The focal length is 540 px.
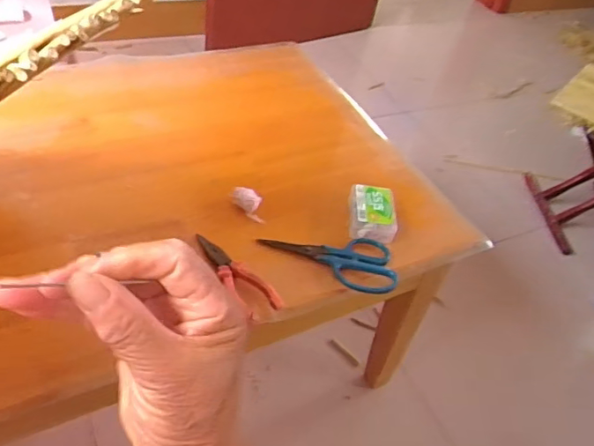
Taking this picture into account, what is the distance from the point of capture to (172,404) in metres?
0.23

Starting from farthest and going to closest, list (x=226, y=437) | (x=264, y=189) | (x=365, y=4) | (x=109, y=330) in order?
(x=365, y=4), (x=264, y=189), (x=226, y=437), (x=109, y=330)

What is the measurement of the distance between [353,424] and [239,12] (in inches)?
49.59

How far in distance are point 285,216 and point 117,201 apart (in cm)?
22.7

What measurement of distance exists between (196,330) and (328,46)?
2.00m

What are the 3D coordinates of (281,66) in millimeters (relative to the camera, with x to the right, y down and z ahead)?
(-29, -292, 1001)

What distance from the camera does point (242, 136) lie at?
854 mm

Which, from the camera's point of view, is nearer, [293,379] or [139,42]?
[293,379]

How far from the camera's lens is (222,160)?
0.81 metres

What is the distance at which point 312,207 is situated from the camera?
0.75 m

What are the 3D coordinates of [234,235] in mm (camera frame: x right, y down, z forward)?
(-80, 16, 689)

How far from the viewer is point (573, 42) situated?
2293 millimetres

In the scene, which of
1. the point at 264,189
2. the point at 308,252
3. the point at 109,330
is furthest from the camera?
the point at 264,189

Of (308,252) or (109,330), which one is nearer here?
(109,330)

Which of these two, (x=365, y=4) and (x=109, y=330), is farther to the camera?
(x=365, y=4)

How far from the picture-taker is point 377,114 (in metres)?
1.93

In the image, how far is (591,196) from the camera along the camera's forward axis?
1511mm

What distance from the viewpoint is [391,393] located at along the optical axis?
3.609ft

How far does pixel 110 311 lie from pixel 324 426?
3.442 feet

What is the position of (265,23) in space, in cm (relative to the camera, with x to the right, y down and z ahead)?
(-10.2, -65.2, 174.8)

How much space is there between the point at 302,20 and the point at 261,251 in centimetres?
133.3

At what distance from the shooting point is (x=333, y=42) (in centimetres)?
207.6
